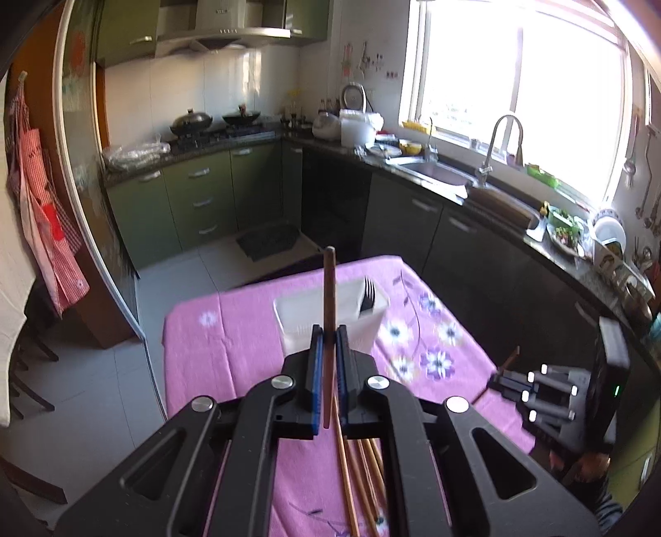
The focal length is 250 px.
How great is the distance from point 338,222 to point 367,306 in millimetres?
1209

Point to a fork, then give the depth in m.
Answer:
(369, 289), 0.356 m

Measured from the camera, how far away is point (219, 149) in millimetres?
1417

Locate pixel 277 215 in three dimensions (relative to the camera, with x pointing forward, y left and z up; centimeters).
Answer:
(204.6, 41.1, 45.8)

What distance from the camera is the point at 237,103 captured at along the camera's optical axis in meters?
1.713

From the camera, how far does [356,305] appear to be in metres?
0.364

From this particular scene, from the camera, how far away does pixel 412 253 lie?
1134 mm

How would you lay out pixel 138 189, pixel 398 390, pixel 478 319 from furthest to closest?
pixel 138 189 > pixel 478 319 > pixel 398 390

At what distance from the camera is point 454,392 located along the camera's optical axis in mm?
375

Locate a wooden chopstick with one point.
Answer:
[329, 285]

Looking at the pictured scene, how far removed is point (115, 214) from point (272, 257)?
3.879 ft

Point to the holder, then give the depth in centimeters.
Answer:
[298,308], 33.2 centimeters

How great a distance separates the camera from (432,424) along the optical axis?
6.6 centimetres

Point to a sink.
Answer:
[438, 172]

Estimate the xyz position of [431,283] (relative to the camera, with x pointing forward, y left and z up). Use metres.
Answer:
(1.095, -0.478, -0.055)

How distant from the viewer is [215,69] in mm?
1400

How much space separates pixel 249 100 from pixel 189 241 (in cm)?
130.9

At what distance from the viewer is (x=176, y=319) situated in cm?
46.3

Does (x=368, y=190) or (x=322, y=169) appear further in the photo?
(x=322, y=169)

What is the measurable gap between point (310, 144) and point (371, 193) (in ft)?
1.808

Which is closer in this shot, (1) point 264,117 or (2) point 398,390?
(2) point 398,390
